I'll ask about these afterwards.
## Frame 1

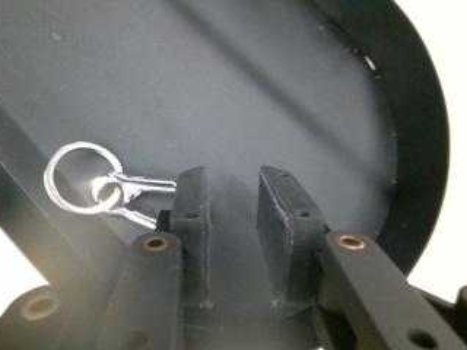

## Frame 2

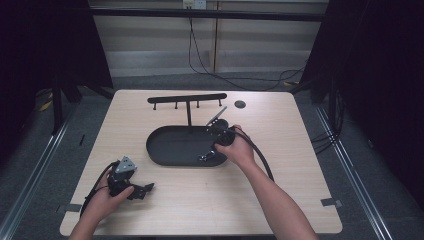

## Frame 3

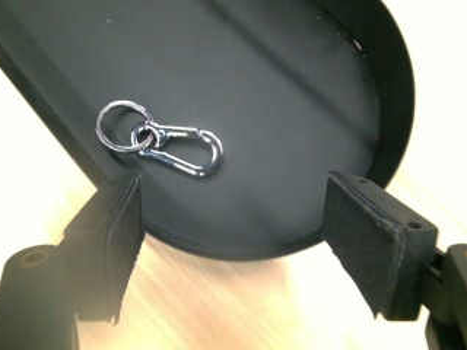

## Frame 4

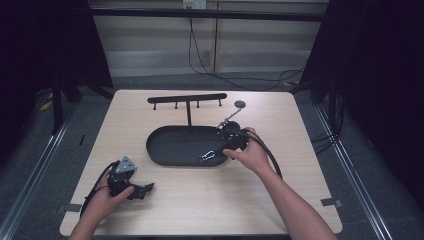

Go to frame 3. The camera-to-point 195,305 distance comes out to 15.3 centimetres.
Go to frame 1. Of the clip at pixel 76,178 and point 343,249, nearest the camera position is point 343,249.
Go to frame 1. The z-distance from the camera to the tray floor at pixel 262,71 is 14.1 centimetres.
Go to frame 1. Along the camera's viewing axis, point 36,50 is 13.6 centimetres out.
